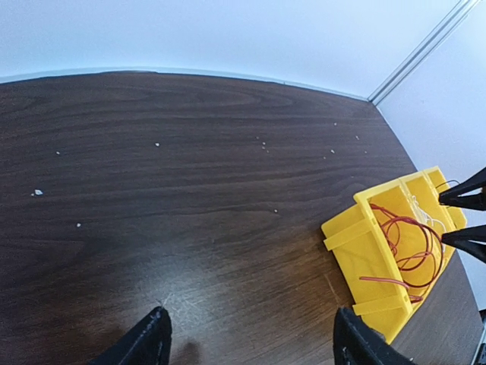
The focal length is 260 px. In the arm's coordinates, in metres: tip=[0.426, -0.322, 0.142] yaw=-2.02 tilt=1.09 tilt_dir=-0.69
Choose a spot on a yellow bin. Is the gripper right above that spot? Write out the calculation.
Yellow bin: pixel (355, 237)
Where the gripper would land: (188, 332)
Error right in the picture ≈ 0.157 m
Error up in the picture ≈ 0.098 m
Picture right, in the arm's axes = (cos(yaw), sin(yaw)) = (cos(-2.02), sin(-2.02)) = (-0.434, -0.901)
Picture up, in the arm's axes = (-sin(yaw), cos(yaw)) = (0.901, -0.434)
Move = error right · picture right + error up · picture up = 0.157 · (-0.434, -0.901) + 0.098 · (0.901, -0.434) = (0.020, -0.184) m
Target = tip + move = (0.426, -0.322) + (0.020, -0.184) = (0.446, -0.506) m
Distance to move = √(0.020² + (-0.184)²) = 0.185 m
Lined up (within 0.02 m)? 0.185 ≥ 0.02, so no
